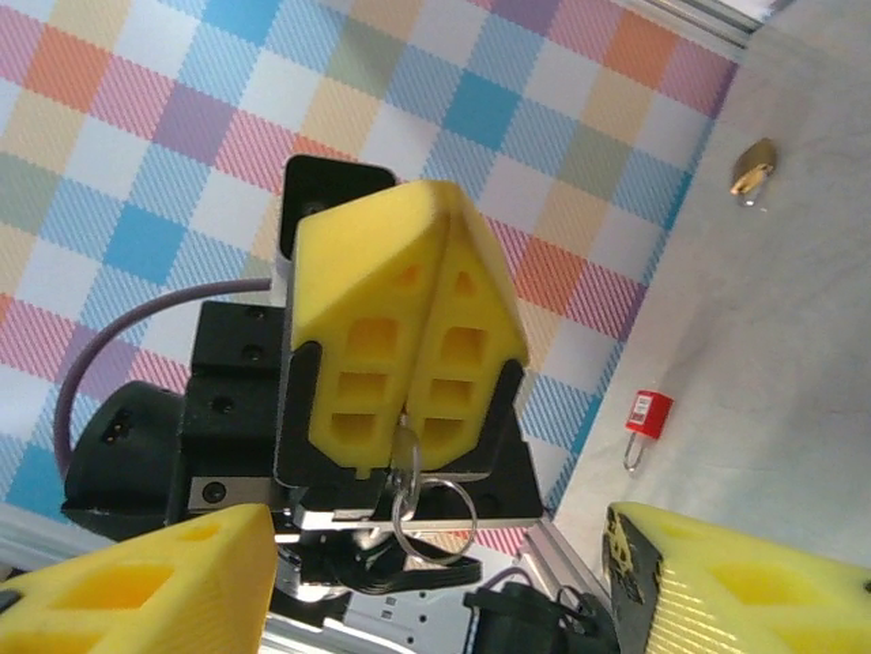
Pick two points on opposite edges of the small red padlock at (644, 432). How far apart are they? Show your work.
Real span ≈ 3.4 cm
Endpoints: (626, 425), (658, 437)
Span in the image = √((658 - 626)² + (437 - 425)²) = 34 px
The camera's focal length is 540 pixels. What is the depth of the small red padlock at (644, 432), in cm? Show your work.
Depth = focal length · real span / span in the image = 540 · 3.4 / 34 = 54.0 cm
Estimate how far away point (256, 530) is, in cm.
8.5
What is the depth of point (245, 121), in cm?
72.0
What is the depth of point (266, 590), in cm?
9.0
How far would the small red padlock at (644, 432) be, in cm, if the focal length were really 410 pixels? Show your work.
Depth = focal length · real span / span in the image = 410 · 3.4 / 34 = 41.0 cm
